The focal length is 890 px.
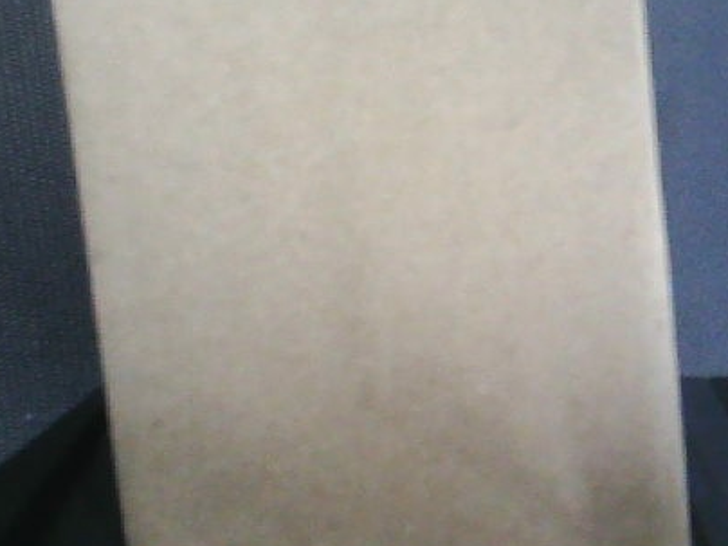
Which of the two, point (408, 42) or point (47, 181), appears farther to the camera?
point (47, 181)

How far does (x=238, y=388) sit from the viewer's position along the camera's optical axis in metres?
0.079

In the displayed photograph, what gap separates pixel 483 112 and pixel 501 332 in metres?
0.019

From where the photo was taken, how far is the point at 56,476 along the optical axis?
86mm

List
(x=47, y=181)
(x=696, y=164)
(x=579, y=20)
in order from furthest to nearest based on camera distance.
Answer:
(x=696, y=164), (x=47, y=181), (x=579, y=20)

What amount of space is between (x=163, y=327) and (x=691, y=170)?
0.377m

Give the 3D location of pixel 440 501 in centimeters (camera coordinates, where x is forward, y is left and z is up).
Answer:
(8.0, -0.7, -2.0)

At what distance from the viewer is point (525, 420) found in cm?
7.9

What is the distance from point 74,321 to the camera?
27.2cm

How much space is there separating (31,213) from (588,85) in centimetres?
21.9

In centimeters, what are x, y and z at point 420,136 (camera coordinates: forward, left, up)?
(7.7, -0.5, 1.2)

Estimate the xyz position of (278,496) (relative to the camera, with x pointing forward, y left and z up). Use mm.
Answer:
(80, 7, -19)

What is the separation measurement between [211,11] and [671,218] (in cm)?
34.7

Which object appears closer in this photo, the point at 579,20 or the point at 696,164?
the point at 579,20

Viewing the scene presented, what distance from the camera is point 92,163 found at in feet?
0.257

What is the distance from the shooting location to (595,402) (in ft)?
0.256

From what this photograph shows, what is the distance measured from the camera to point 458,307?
7.8 centimetres

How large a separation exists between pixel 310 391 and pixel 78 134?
30 millimetres

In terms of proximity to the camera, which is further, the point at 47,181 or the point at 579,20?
the point at 47,181

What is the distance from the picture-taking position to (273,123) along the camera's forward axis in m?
0.077

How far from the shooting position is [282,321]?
7.8 cm

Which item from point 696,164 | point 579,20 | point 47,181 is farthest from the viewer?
point 696,164

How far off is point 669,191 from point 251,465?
1.133 feet
